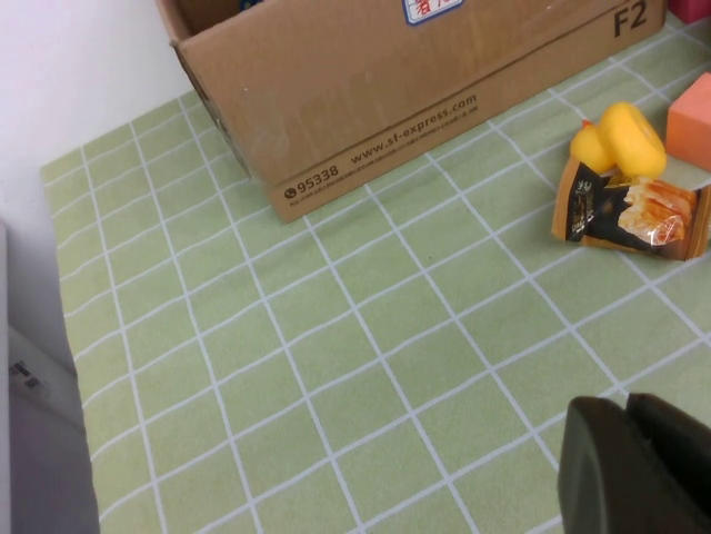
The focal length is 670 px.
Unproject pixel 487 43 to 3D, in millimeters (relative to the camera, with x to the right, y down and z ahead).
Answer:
(85, -146, 425)

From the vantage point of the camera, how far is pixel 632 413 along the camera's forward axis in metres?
0.103

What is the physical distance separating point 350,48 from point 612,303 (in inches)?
8.09

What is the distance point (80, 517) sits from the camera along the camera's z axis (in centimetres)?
87.6

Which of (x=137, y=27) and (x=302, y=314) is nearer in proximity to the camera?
(x=302, y=314)

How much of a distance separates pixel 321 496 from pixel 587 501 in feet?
0.891

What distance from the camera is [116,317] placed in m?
0.475

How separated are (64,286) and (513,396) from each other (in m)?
0.345

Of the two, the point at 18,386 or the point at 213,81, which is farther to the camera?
the point at 18,386

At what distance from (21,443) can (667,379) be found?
69.3 cm

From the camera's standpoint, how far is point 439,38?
40.8cm

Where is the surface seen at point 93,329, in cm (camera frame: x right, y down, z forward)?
(-18.1, 3.8, 47.3)

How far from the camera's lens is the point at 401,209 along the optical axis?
0.456 m

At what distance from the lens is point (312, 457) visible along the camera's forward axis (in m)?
0.365

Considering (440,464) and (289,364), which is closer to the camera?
(440,464)

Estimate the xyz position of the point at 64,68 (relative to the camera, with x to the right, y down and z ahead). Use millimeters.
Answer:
(-238, -173, 562)

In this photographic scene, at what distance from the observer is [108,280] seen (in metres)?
0.500

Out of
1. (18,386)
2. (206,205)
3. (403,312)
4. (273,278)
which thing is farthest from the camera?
(18,386)

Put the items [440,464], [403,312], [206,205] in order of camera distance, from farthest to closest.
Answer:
[206,205] > [403,312] > [440,464]

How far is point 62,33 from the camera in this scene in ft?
1.780

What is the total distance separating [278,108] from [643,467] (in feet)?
1.138

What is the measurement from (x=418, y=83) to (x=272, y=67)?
0.100 metres

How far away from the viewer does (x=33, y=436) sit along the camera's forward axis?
76.6cm
